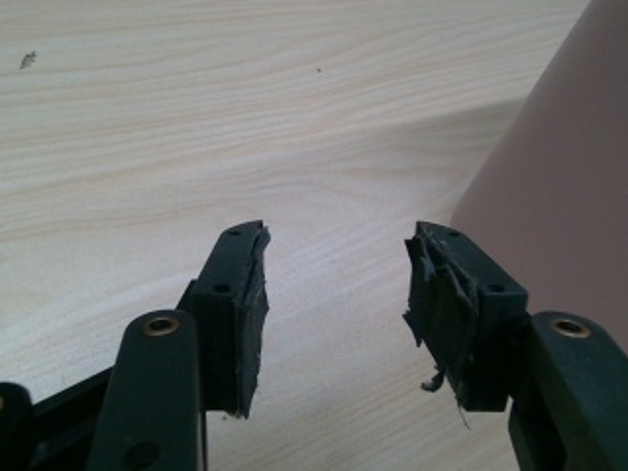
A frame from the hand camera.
Input: Who's closer to the camera, the point at (356,50) or the point at (93,114)?
Output: point at (93,114)
Input: Distance between the point at (279,167) and the point at (342,173) please
Report lengths in m. Just the number.
Output: 0.031
Input: Give me the depth of the point at (342,173). Report lengths in m. Just the number.
Output: 0.210
Input: What distance separates the point at (244,318) from the camera? Report lengths in m. Just the number.
Output: 0.076
Input: Which object lies further away from the lens, the point at (279,167) or the point at (97,263)?
Output: point at (279,167)
Input: Find the depth of the point at (81,250). Report lengths in m. Just the number.
Output: 0.160
Input: Estimate, in the real 3D scene, the distance from the point at (97,263) to the point at (244,318). Report lengths in m. Just the number.
Output: 0.108
Input: The point at (81,250) from the point at (356,50), distance? Report lengths in m. Just the number.
Output: 0.210
